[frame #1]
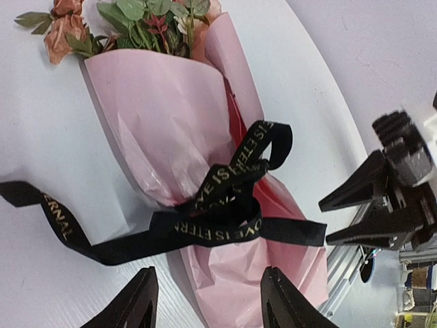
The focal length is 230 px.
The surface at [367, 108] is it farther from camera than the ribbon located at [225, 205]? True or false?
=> True
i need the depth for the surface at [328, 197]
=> Approx. 20.3cm
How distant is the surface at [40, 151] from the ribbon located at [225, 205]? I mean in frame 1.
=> Approx. 18.4cm
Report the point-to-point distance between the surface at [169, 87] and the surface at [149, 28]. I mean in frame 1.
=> Approx. 9.2cm
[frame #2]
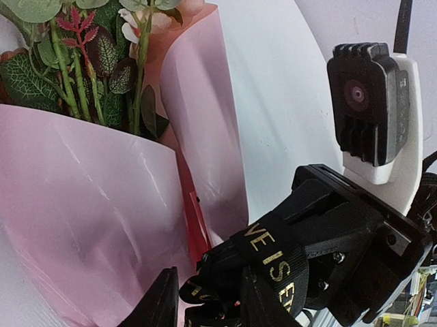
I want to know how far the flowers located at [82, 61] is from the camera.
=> Approx. 12.2cm
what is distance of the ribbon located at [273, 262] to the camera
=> Approx. 8.7cm
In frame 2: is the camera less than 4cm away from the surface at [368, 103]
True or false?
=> False
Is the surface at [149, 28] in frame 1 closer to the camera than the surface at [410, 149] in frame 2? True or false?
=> False
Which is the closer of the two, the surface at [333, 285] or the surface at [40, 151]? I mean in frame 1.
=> The surface at [40, 151]
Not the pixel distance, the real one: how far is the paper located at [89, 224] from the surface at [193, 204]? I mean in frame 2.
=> Approx. 5.5cm
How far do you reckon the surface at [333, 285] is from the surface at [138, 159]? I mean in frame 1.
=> Approx. 38.3cm
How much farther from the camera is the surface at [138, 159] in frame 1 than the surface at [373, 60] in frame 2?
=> 13.7cm
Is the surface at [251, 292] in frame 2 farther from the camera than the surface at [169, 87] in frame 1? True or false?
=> False
